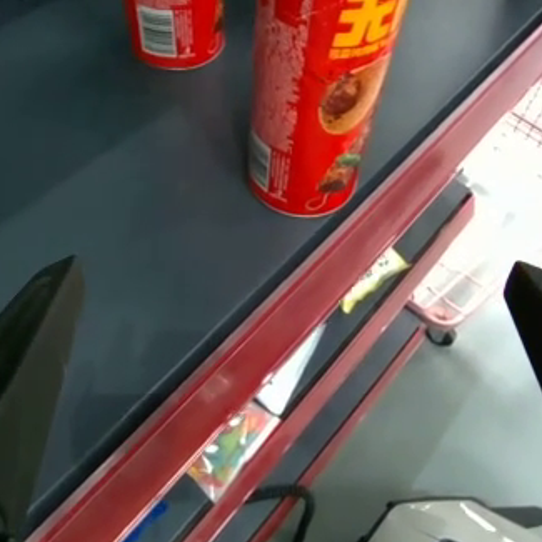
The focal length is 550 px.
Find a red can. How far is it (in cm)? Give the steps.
Position in the image: (175, 19)
Endpoints: (132, 31), (222, 31)
Apparent size = 222 - 132 = 90 px
Actual size: about 6.2 cm
Depth = focal length * actual size / apparent size = 550 * 6.2 / 90 = 37.9 cm
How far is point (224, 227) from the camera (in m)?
0.32
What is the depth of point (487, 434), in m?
1.27
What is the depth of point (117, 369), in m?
0.27
